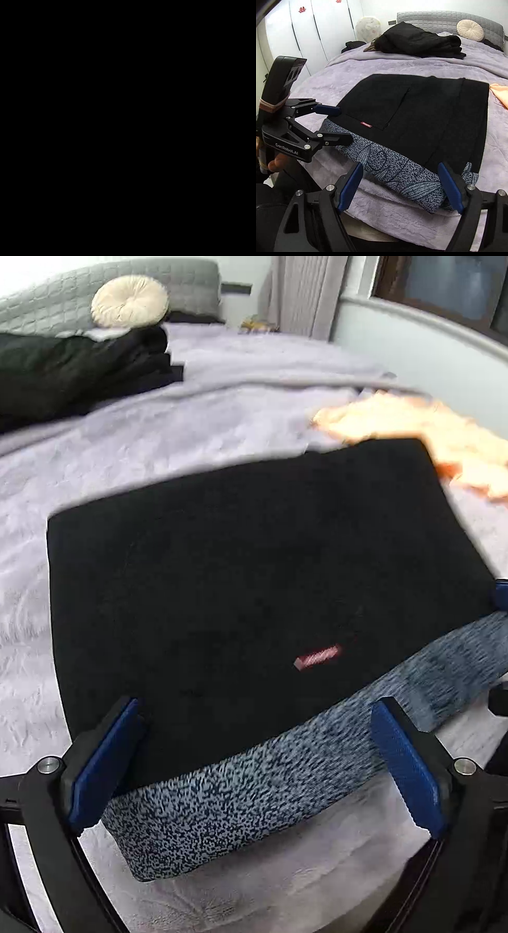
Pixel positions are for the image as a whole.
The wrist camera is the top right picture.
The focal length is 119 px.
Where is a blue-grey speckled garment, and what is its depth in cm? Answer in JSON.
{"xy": [399, 170], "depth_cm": 13.3}
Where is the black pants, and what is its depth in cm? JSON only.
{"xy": [422, 116], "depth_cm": 17.7}
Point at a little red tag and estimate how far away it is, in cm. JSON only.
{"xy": [366, 125], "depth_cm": 19.1}
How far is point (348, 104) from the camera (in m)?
0.23
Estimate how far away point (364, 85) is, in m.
0.27
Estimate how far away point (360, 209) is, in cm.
15.9
